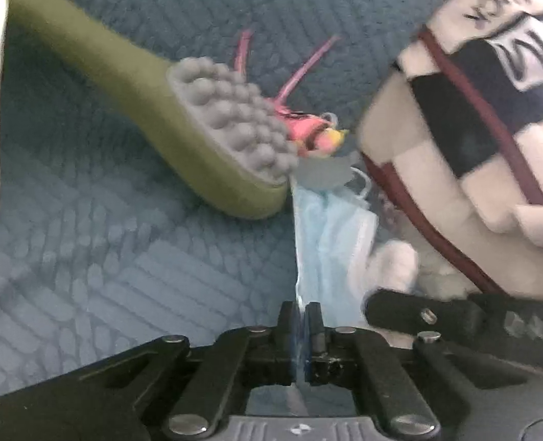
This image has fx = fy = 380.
Give me the depth of the green massage brush seen at (231, 146). I need it in centimeters. Round it. Answer in a sentence. That's 20 cm.
which is nearer, point (86, 202) or point (48, 349)
Tell me briefly. Point (48, 349).
Between the green massage brush seen at (231, 146) and point (142, 367), how far is it in centimeters? Round it. Tell me briefly. approx 13 cm
Between point (142, 367) and point (71, 82), how much farther out is the latter in centimeters? Round it. Tell me briefly. Roughly 13 cm farther from the camera.
Depth to point (204, 161), please. I need it in centimeters. Round it. Answer in a sentence. The depth is 19 cm.
Depth to point (326, 131), please. I need it in centimeters. Round it. Tell me briefly. Maybe 26 cm.
I'd like to know the distance between point (326, 131) and point (86, 202). I need it in centimeters. Round it. Tell me briefly. Somewhere around 16 cm.
